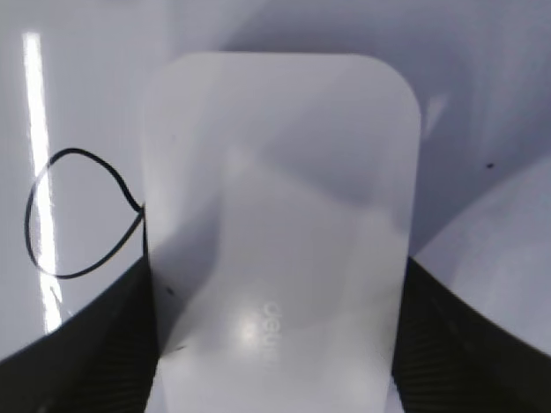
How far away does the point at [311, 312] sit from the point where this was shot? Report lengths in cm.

Approximately 10.6 centimetres.

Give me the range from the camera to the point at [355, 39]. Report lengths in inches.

Approximately 4.0 inches.

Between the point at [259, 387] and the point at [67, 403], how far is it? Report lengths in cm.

Approximately 6.1 centimetres.

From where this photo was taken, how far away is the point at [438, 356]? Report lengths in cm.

Approximately 8.3 centimetres.

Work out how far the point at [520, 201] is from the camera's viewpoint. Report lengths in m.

Approximately 0.116 metres.

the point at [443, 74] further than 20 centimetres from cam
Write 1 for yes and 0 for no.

0

